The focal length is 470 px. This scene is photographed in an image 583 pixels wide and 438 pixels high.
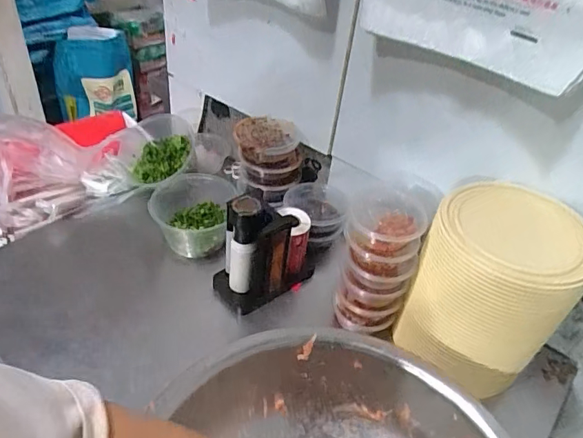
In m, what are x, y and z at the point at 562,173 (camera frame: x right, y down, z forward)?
(0.318, -0.053, 0.567)

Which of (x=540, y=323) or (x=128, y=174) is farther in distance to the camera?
(x=128, y=174)

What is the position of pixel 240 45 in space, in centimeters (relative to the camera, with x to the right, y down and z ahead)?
(-9.0, -30.7, 82.8)

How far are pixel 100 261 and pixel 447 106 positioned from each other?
0.558m

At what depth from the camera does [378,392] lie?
53.9 cm

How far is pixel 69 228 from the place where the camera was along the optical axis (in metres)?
0.775

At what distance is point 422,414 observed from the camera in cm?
51.7

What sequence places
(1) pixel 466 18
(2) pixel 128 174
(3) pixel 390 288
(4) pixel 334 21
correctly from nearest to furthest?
1. (1) pixel 466 18
2. (3) pixel 390 288
3. (4) pixel 334 21
4. (2) pixel 128 174

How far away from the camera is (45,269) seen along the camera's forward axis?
2.328 ft

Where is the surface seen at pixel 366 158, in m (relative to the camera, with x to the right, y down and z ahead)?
(0.118, -0.095, 0.743)

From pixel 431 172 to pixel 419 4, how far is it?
0.756 ft

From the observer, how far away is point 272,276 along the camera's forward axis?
66.4 cm

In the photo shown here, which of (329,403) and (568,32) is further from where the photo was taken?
(329,403)

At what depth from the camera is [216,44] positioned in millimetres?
840

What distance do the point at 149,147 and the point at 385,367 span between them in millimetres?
575

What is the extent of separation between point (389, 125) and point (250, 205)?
249mm

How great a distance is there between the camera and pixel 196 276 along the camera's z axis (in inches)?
27.93

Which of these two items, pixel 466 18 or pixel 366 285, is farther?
pixel 366 285

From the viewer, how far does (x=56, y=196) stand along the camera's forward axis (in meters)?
0.803

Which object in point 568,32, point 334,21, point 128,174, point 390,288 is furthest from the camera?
point 128,174

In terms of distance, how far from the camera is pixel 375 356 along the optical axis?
52.5cm

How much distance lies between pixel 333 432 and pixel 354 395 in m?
0.049

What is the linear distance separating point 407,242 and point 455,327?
0.124m
